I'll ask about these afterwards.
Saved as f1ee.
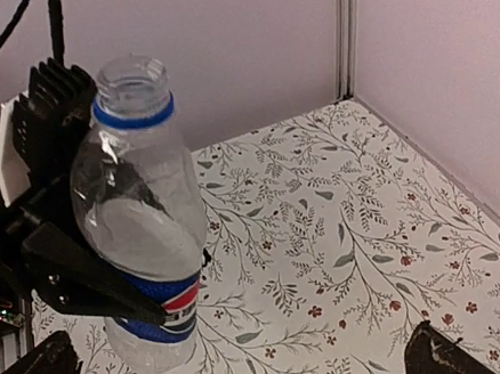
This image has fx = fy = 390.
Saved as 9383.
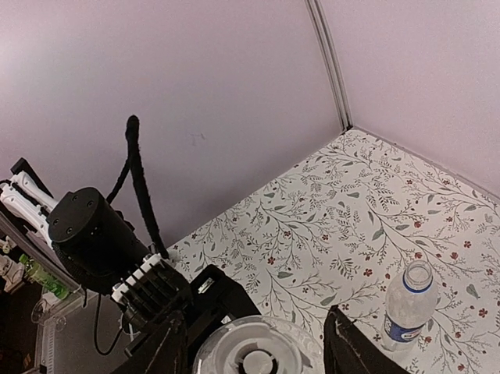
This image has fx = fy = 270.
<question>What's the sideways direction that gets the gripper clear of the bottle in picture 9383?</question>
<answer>Left</answer>
